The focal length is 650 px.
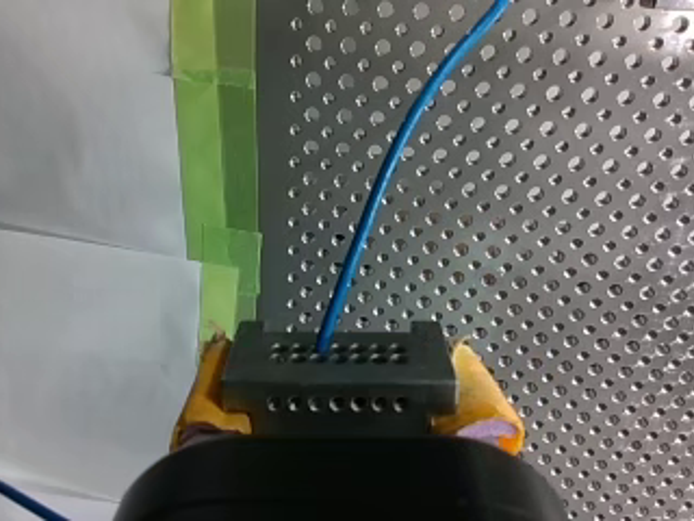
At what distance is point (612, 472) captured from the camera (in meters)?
0.48

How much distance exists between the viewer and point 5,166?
433 millimetres

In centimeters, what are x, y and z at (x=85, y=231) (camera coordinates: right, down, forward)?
(-17.9, -2.0, 44.5)

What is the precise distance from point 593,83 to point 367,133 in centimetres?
13.1

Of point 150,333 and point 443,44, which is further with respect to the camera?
point 150,333

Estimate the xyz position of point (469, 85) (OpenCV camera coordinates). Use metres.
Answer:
(0.071, -0.101, 0.385)

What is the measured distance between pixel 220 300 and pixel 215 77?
0.495ft

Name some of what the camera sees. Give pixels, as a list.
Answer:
- dark grey connector (339, 365)
- blue cable (387, 183)

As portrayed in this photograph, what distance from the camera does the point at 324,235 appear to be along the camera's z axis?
0.43 meters

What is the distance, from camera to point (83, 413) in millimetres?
515

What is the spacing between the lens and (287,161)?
41.1 cm

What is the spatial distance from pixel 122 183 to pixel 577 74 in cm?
28.7

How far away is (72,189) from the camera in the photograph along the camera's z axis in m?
0.43

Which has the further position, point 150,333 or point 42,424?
point 42,424

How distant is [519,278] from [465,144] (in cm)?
9.9

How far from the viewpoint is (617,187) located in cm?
40.2

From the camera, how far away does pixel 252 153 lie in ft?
1.35

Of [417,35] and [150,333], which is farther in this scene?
[150,333]
